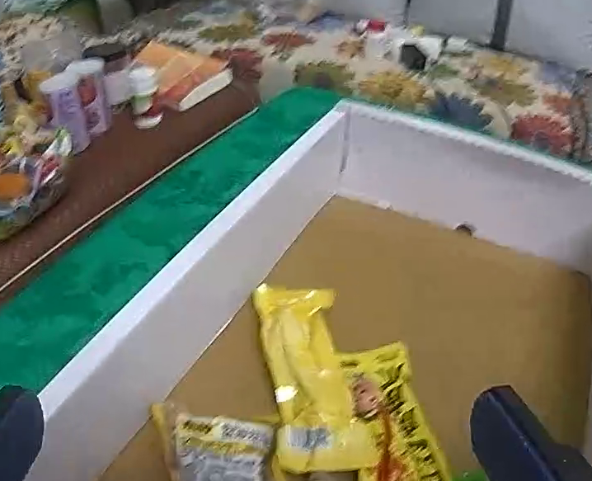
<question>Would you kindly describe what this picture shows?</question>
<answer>A gripper is above an open box with white sides and a brown base that holds a few mostly yellow packets, with a floral-patterned fabric and assorted items in the background.</answer>
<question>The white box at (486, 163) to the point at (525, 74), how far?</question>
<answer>81.3 centimeters</answer>
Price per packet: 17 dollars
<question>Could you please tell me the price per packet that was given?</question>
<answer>The price given is 17 dollars per packet.</answer>
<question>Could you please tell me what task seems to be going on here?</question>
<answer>Picking or placing packaged items</answer>
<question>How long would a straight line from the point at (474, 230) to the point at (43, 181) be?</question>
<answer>50.4 centimeters</answer>
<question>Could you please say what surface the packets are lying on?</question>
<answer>The brown base of an open box</answer>
